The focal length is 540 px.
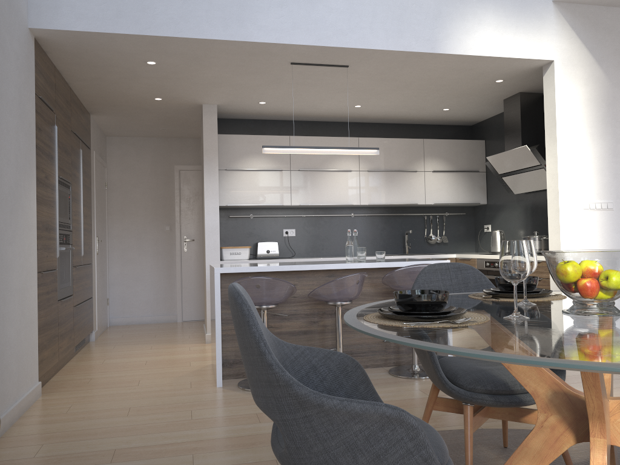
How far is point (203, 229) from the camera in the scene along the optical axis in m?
6.01

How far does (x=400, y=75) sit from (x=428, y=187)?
1961 millimetres

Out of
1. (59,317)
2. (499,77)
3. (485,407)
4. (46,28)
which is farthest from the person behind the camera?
(499,77)

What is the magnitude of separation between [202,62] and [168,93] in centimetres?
99

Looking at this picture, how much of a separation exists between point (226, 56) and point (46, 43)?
130 centimetres

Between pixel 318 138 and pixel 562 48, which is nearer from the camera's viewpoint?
pixel 562 48

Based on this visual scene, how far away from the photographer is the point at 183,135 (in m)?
7.20

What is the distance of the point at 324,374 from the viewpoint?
1.76 meters

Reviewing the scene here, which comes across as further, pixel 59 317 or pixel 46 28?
pixel 59 317

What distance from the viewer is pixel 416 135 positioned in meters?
6.81

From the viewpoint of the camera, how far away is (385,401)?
3385 mm

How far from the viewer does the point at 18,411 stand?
3202 millimetres

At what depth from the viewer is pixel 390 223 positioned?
6.70 meters

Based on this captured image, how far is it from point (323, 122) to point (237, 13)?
2717 millimetres

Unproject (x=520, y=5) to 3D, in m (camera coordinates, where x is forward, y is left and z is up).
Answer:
(4.46, -1.75, 1.88)

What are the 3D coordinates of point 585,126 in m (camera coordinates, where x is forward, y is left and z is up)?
(4.57, -2.34, 0.90)

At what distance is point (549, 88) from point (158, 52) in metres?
3.24

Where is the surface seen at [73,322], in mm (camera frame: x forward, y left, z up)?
(4862, 2141, -814)

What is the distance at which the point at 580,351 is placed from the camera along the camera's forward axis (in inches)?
41.2

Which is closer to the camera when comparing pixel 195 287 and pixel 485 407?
pixel 485 407

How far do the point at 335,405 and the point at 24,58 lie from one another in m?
3.37

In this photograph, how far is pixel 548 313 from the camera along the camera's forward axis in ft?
5.25

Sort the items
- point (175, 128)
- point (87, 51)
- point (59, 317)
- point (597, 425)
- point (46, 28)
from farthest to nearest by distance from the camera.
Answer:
point (175, 128), point (59, 317), point (87, 51), point (46, 28), point (597, 425)
